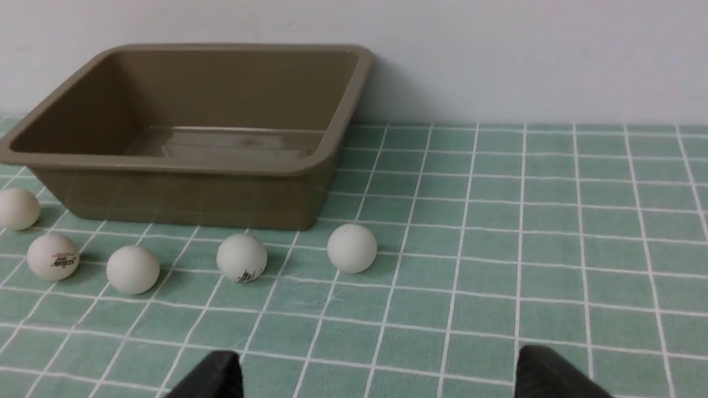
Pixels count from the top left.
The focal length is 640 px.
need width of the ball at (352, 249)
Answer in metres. 0.040 m
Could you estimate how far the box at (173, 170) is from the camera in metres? 0.511 m
